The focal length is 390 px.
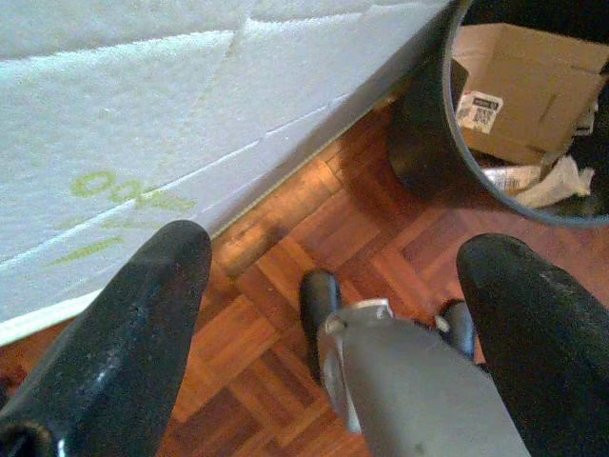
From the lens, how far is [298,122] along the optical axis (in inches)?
12.35

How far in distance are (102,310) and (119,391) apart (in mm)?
13

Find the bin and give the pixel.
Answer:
(422, 124)

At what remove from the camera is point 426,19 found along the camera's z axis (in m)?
0.34

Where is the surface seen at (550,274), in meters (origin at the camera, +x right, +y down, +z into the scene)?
(0.049, 0.009, 0.075)

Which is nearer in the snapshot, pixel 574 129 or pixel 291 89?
pixel 291 89

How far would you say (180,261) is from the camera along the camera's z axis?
0.08m

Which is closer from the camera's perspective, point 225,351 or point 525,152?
point 525,152

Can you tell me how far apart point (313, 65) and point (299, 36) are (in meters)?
0.05

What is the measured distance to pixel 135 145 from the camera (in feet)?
0.48

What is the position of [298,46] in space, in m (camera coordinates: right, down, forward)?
(-0.003, -0.085, 0.178)

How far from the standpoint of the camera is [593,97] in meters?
0.45

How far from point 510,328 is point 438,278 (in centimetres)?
62.1

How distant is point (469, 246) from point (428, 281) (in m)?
0.60

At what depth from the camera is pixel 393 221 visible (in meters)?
0.67

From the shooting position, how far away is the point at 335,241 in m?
0.66

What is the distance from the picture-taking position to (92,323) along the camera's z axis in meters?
0.06
